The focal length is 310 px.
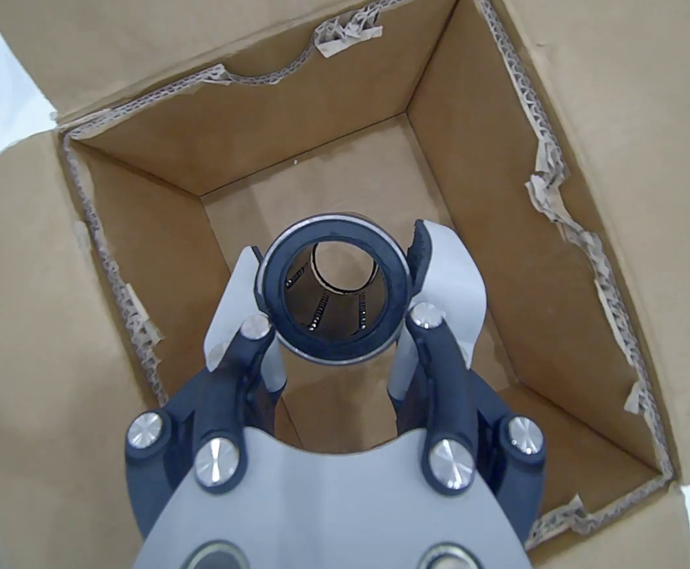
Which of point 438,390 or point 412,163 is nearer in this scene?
point 438,390

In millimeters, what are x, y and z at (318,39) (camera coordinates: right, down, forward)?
(-15, -124, 143)

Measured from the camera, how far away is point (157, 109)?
0.482 feet

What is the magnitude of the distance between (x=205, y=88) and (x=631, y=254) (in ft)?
0.743

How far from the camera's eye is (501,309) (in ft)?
0.919

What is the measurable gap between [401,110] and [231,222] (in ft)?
0.637

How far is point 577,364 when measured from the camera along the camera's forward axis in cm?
20.2

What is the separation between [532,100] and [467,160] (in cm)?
7.9

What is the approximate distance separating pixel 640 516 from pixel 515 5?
27.2 cm

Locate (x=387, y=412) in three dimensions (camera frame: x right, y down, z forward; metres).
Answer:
(0.038, 0.120, 0.306)

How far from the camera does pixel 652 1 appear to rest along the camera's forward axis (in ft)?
0.375

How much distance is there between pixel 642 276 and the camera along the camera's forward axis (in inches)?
5.56

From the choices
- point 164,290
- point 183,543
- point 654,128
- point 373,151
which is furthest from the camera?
point 373,151

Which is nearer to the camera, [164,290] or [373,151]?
[164,290]

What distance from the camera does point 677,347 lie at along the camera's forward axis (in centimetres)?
14.3

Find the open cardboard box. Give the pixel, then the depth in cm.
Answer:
(307, 132), 24.5 cm

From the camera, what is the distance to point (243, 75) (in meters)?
0.154

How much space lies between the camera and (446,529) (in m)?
0.055
